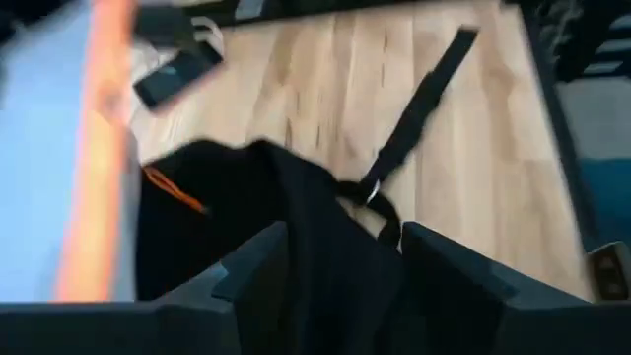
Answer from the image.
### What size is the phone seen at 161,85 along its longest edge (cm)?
14.5 centimetres.

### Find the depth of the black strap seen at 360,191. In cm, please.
35.9 centimetres.

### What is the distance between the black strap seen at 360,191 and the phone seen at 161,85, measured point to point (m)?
0.381 metres.

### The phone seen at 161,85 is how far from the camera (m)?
0.517 metres.

